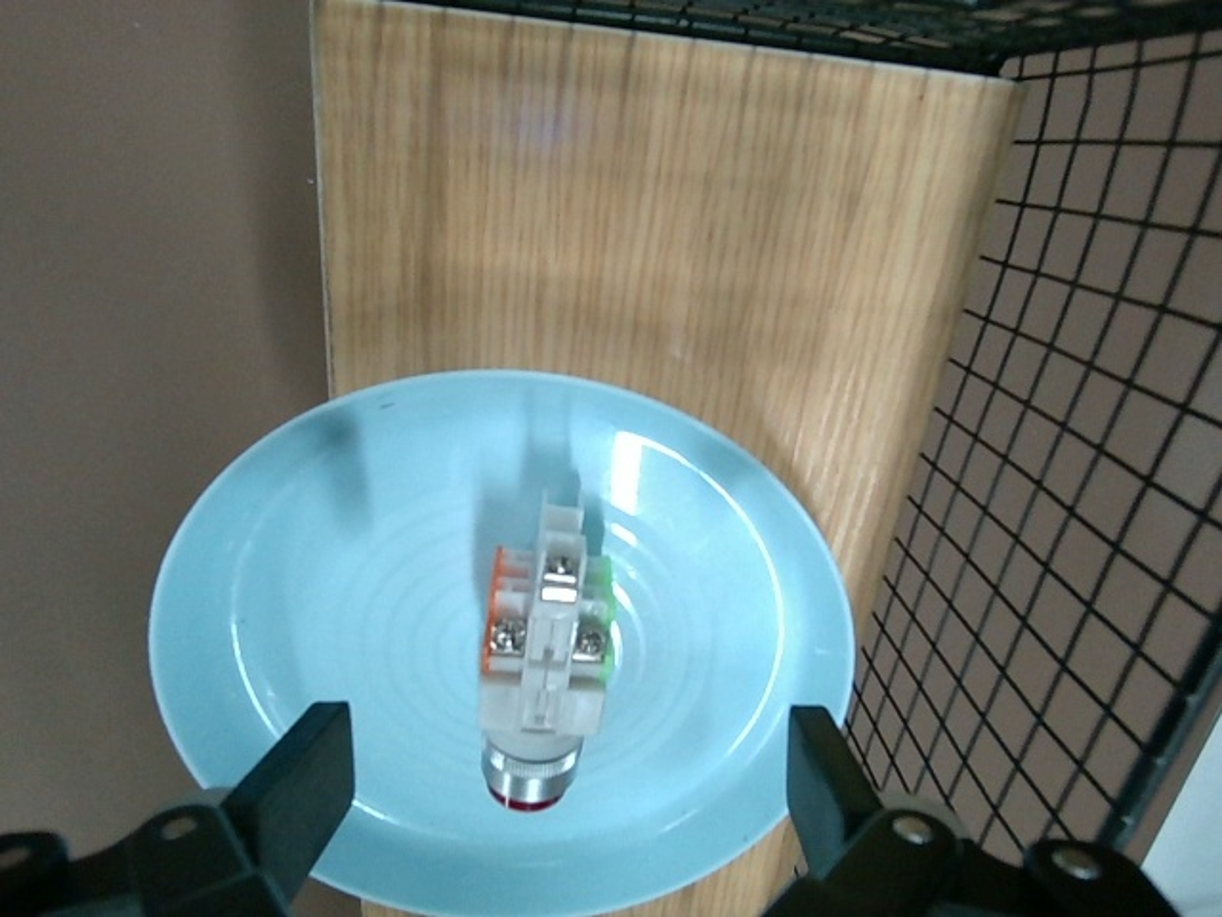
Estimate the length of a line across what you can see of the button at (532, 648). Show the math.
Actual size ≈ 3.0 cm
Edges: (484, 646), (612, 652)
Apparent size = √((612 - 484)² + (652 - 646)²) = 128 px
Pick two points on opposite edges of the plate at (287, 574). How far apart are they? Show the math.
Actual size ≈ 18.0 cm
Edges: (149, 643), (852, 643)
Apparent size = 852 - 149 = 703 px
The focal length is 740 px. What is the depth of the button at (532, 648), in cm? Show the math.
Distance from the camera = focal length · actual size / apparent size = 740 · 3.0 / 128 = 17.3 cm
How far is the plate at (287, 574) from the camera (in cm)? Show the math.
Distance from the camera = focal length · actual size / apparent size = 740 · 18.0 / 703 = 18.9 cm
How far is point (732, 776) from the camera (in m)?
0.231
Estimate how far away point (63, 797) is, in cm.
44.2
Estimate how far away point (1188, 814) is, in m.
0.133
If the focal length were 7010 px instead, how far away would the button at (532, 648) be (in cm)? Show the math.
Distance from the camera = focal length · actual size / apparent size = 7010 · 3.0 / 128 = 164.3 cm
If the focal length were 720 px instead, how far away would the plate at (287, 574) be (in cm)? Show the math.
Distance from the camera = focal length · actual size / apparent size = 720 · 18.0 / 703 = 18.4 cm
